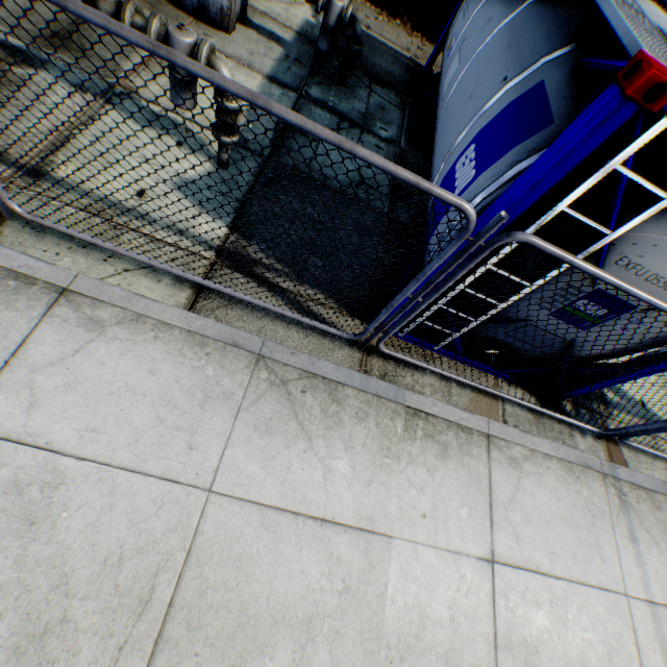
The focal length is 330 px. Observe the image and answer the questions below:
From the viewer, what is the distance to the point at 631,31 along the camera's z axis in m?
2.21

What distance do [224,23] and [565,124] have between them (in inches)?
234

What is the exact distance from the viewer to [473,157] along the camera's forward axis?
133 inches

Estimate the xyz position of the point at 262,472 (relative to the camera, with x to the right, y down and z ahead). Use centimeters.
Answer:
(-65, 127, 304)

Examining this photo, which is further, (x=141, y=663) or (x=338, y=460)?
(x=338, y=460)

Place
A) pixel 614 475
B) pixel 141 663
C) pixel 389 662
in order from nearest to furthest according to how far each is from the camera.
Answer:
pixel 141 663 → pixel 389 662 → pixel 614 475

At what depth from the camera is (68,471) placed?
2.56m

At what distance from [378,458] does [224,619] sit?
6.00ft

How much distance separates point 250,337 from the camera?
140 inches

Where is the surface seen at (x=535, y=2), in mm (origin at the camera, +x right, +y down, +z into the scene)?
(2360, -3872, 3902)

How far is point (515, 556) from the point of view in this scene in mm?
3555

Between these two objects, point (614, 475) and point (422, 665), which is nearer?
point (422, 665)

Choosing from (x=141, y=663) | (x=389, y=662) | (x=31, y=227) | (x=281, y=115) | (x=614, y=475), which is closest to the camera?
(x=281, y=115)

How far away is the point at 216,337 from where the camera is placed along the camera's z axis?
11.2 feet

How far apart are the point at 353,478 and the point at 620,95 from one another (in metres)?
3.39

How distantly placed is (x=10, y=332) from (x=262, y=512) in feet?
8.58

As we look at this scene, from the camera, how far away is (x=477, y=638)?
308 centimetres

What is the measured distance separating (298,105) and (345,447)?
18.2 ft

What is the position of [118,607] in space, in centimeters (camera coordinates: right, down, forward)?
(-151, 192, 234)

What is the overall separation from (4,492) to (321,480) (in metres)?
2.39

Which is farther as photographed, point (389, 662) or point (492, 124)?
point (492, 124)

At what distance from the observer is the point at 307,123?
188 cm

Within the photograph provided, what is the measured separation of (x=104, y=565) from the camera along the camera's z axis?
2.41 m
